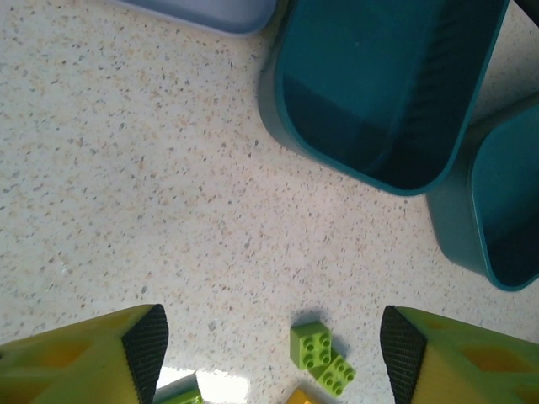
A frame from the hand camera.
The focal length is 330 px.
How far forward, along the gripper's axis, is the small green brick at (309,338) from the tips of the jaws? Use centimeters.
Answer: 13.2 cm in the pointing direction.
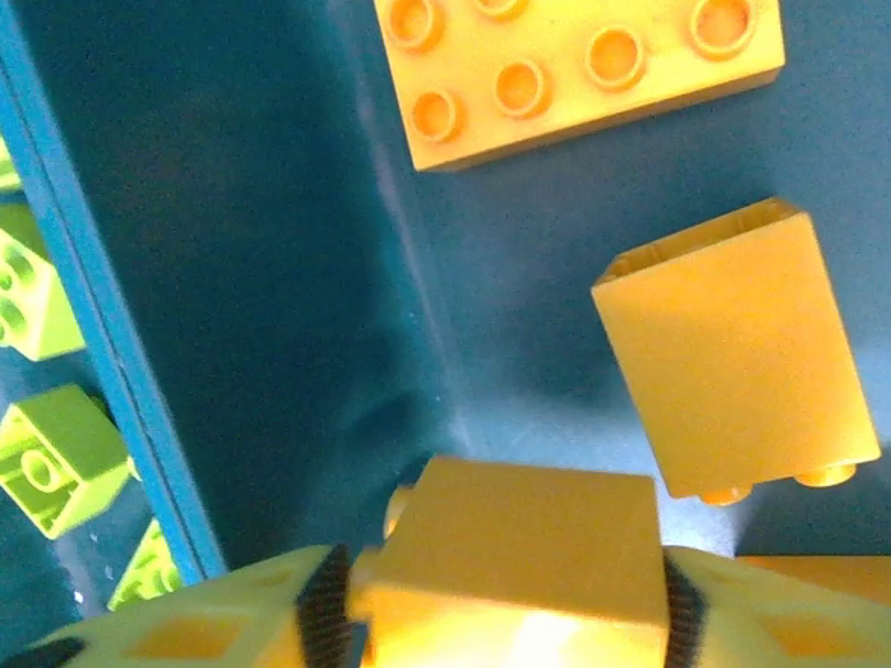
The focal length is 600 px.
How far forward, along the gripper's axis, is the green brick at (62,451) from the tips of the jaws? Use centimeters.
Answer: 6.9 cm in the pointing direction.
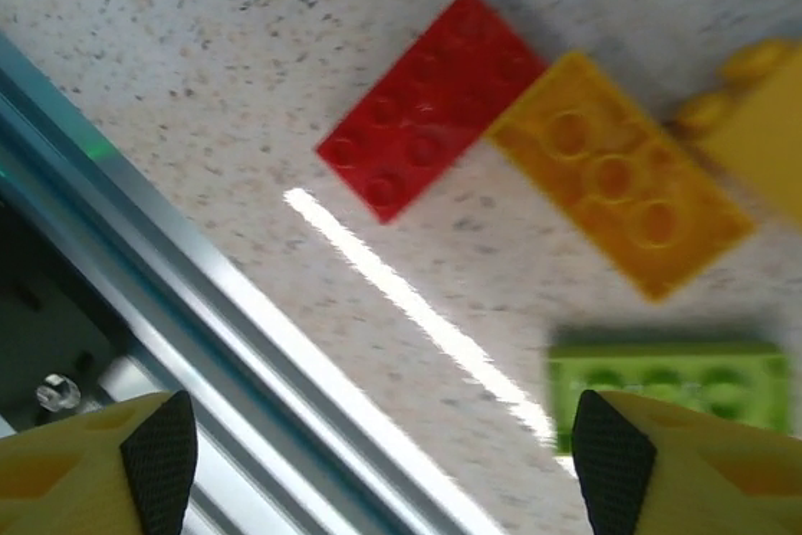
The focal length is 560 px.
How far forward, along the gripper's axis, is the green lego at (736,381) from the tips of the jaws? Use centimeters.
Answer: 5.0 cm in the pointing direction.
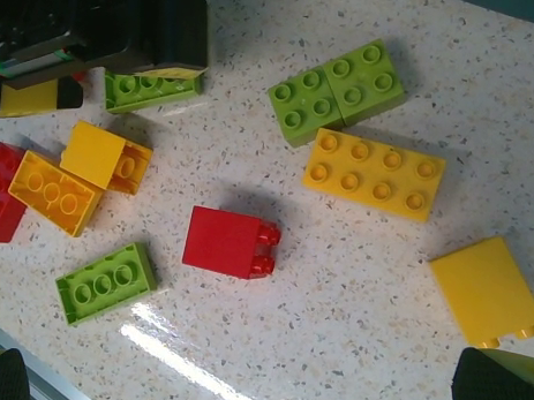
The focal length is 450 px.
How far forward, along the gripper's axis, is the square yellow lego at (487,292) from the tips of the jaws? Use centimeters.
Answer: 8.6 cm in the pointing direction.
